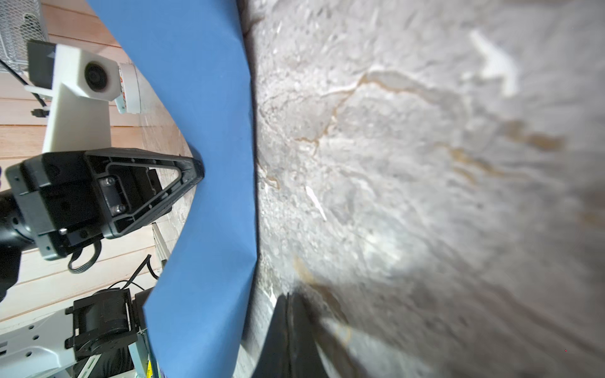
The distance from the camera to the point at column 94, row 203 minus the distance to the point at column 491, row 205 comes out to 119 millimetres.
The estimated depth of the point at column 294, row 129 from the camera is 82 millimetres.
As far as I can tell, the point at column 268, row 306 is 121 millimetres from the camera.
